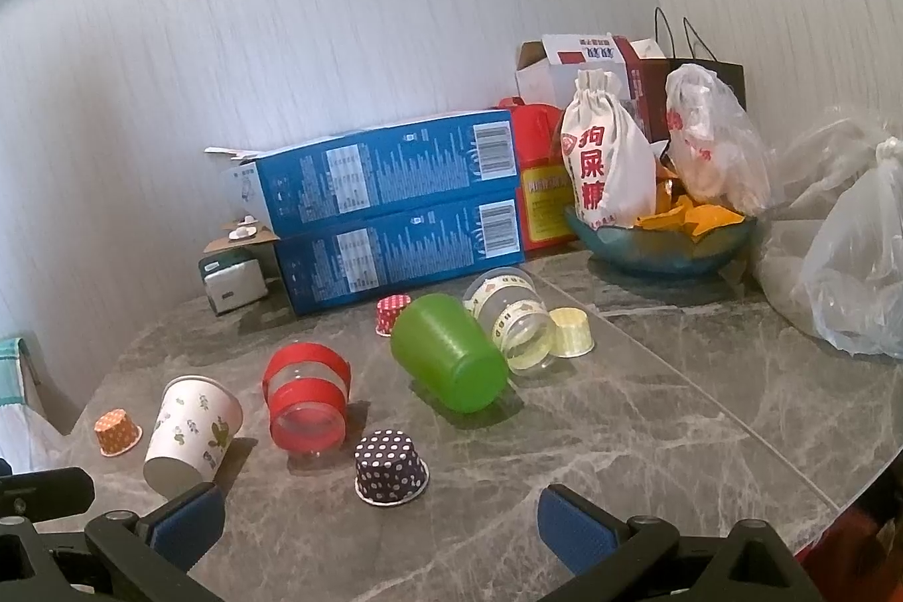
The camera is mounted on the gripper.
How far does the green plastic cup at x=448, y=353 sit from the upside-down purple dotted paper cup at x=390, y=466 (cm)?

approximately 10.0 cm

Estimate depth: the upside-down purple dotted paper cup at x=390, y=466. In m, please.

approximately 0.298 m

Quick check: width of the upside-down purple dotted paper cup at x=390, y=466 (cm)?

approximately 4.8 cm

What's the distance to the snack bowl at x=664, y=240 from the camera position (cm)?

approximately 42.6 cm

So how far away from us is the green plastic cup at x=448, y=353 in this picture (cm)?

approximately 35.4 cm

